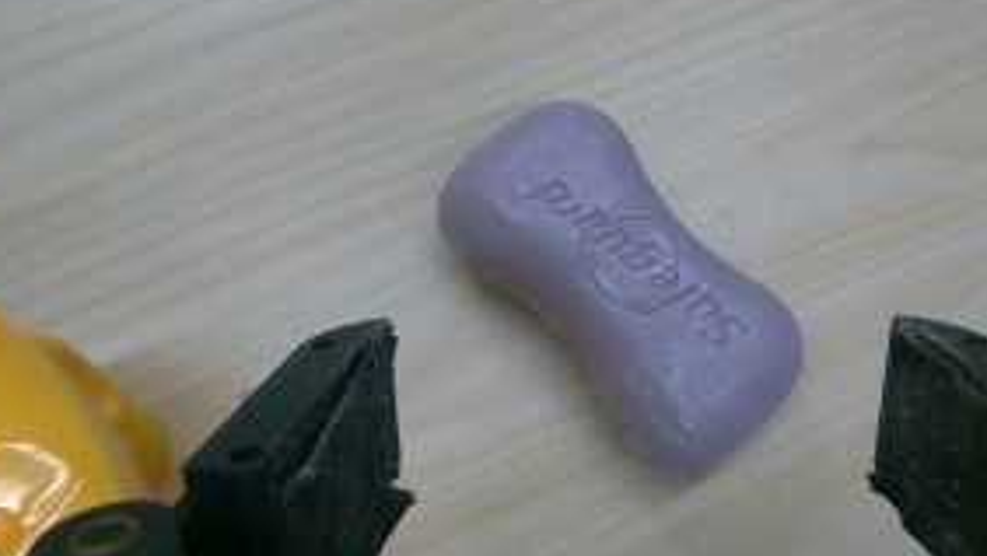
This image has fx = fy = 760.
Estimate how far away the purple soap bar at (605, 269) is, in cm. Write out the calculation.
True span: about 8.9 cm
Edges: (488, 143), (752, 428)
Apparent span = sqrt((752 - 488)^2 + (428 - 143)^2) = 388 px
Distance from the camera = focal length * true span / apparent span = 760 * 8.9 / 388 = 17.4 cm
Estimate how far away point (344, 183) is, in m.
0.196
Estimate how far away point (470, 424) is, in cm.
18.7
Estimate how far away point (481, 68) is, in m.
0.208
